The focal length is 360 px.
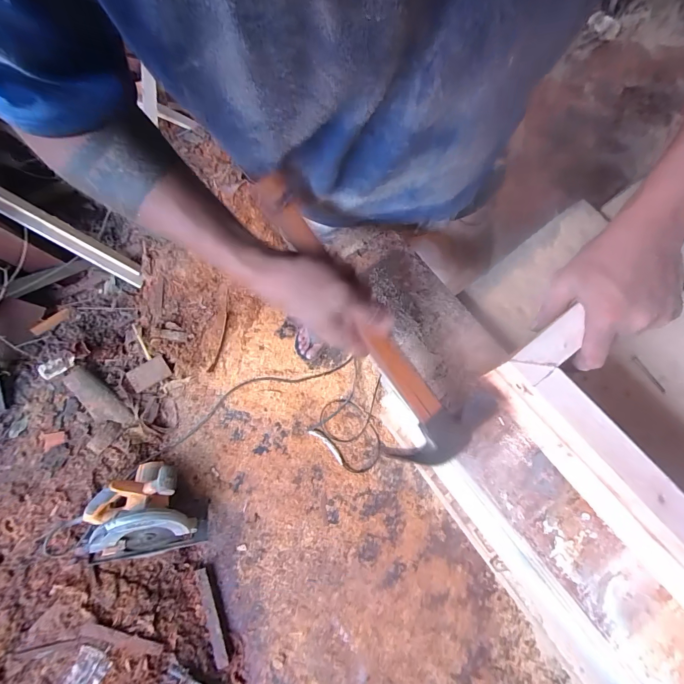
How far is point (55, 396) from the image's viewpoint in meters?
1.120

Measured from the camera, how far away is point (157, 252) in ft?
4.227

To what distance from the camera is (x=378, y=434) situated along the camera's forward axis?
118.2cm

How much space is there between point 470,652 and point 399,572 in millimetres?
284

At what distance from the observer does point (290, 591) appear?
1.099 metres

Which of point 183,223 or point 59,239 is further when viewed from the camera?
point 59,239

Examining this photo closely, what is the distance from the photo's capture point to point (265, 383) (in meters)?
1.245

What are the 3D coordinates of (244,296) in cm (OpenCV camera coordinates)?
(-36.2, -16.9, 133.6)

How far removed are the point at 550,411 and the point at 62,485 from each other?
4.307ft

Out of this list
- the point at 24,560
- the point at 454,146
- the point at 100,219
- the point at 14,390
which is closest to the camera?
the point at 454,146

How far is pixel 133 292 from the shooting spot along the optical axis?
4.169ft

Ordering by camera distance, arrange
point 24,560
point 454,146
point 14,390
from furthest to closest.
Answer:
point 14,390 > point 24,560 > point 454,146

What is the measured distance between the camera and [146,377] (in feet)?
4.033

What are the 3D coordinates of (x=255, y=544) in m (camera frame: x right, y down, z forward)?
(-0.273, 0.638, 1.135)

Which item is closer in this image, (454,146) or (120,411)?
(454,146)

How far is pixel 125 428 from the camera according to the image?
45.77 inches

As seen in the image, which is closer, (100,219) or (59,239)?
(59,239)

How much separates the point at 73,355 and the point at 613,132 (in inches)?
86.71

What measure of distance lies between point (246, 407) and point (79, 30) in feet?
3.636

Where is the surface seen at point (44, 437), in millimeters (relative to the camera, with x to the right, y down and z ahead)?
(-897, 287, 1086)

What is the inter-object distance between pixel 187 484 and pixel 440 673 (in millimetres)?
931

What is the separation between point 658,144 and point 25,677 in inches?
107.05

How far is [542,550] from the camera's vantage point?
1.163ft
